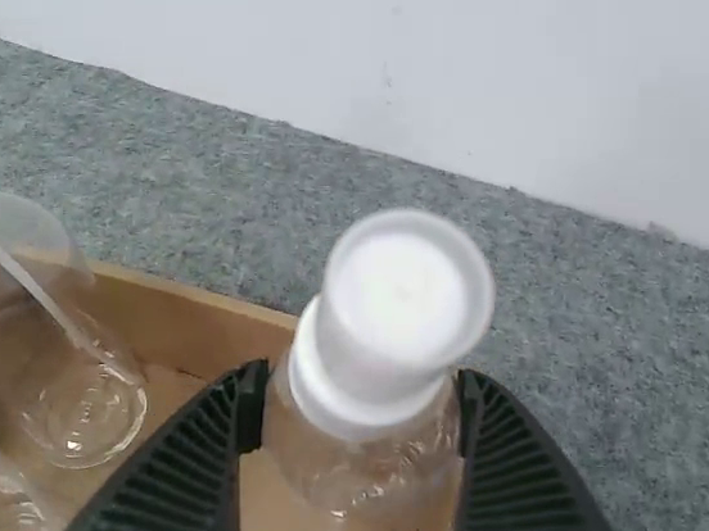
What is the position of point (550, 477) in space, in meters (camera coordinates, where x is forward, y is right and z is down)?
(0.087, 0.030, 0.032)

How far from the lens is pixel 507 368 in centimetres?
23.3

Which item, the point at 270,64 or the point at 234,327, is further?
the point at 270,64

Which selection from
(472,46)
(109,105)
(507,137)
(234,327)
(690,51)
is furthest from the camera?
(109,105)

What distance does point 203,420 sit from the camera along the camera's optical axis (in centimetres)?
9.9

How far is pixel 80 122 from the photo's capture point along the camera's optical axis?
12.28 inches

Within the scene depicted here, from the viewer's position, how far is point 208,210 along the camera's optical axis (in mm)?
278

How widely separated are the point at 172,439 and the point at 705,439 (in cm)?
20.9

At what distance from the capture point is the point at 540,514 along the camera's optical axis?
8.0cm

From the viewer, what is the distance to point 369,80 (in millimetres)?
284

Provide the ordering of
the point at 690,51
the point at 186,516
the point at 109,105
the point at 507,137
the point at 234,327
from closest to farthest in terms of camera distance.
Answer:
the point at 186,516 < the point at 234,327 < the point at 690,51 < the point at 507,137 < the point at 109,105

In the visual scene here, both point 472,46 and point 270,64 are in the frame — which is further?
point 270,64

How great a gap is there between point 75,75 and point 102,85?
19 mm

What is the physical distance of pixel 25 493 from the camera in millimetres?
192

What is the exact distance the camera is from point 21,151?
11.57 inches

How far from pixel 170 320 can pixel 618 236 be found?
0.697 feet

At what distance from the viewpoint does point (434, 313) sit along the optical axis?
3.15 inches

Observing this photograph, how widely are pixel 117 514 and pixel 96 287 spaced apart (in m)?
0.127

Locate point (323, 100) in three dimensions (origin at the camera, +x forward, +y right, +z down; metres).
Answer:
(0.303, -0.016, -0.086)

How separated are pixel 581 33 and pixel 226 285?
0.587 feet

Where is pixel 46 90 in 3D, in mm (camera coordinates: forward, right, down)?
(327, -172, -98)
